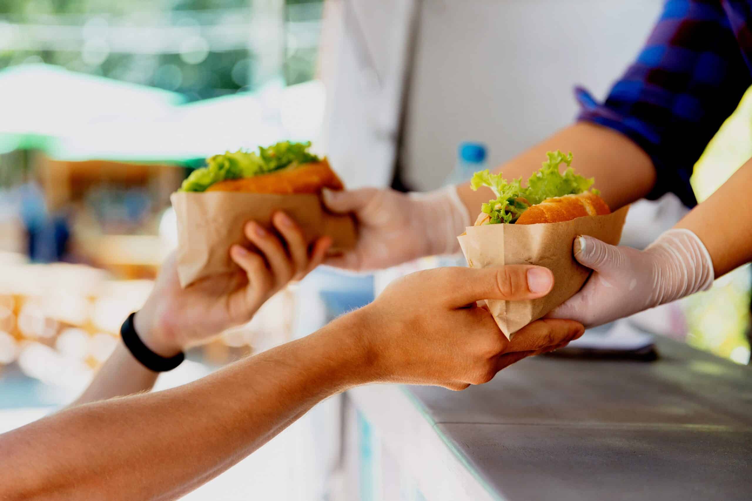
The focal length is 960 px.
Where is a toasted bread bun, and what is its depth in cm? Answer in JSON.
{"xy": [286, 181], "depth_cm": 85.9}
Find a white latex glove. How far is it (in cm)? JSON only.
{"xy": [637, 277], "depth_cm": 67.4}
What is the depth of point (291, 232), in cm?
84.3
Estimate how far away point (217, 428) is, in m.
0.576
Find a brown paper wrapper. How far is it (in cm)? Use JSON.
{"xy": [230, 219], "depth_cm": 81.9}
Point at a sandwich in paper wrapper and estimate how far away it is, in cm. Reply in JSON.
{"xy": [538, 234], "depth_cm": 62.2}
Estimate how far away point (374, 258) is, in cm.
93.1
